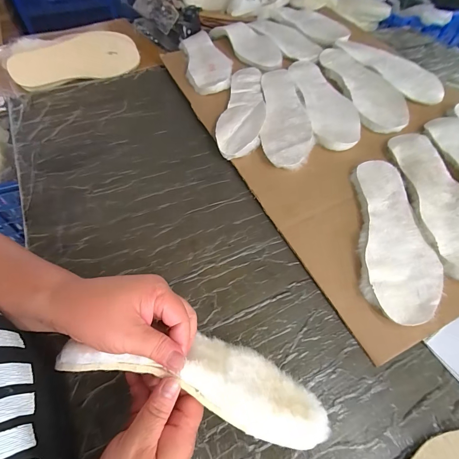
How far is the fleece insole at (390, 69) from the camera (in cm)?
60.6
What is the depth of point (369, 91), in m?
0.58
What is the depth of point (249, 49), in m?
0.68
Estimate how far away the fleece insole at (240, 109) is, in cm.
57.1
